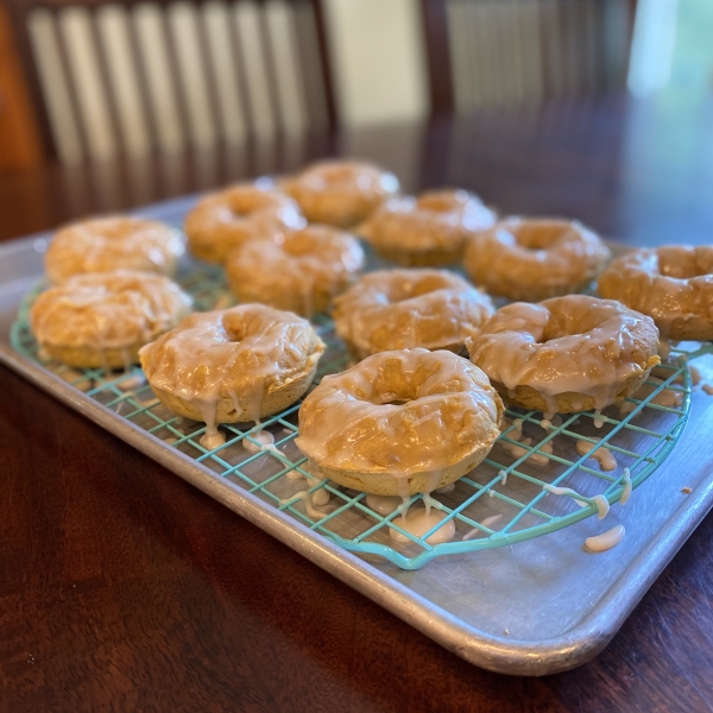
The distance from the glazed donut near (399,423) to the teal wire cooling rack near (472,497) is 4.3 cm.
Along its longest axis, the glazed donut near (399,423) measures 8.9 cm.
